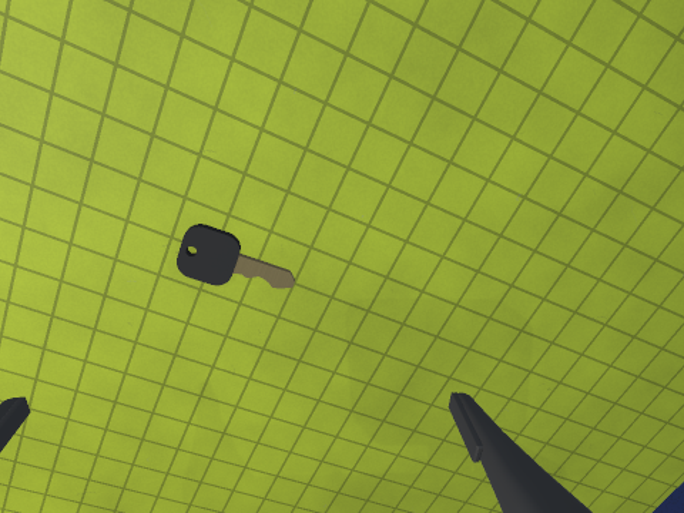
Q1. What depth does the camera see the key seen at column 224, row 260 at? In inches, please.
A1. 6.0 inches or so.

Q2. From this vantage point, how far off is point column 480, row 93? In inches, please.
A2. It's roughly 5.7 inches from the lens.

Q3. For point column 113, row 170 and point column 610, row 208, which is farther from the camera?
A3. Point column 610, row 208 is the farther one.

